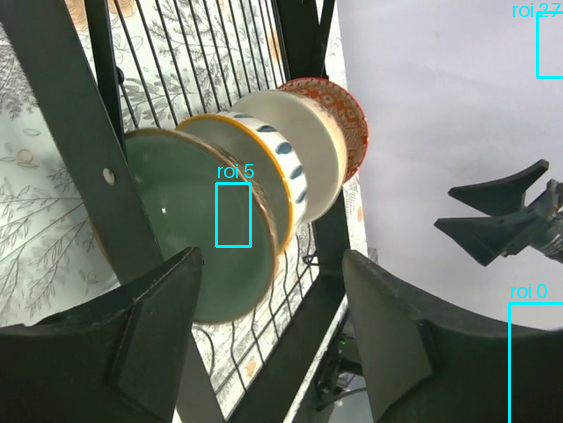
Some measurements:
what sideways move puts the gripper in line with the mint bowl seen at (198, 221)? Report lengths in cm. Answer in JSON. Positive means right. {"right_cm": -4.0}
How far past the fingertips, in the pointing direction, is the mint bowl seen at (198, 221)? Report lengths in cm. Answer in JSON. {"result_cm": 3.4}
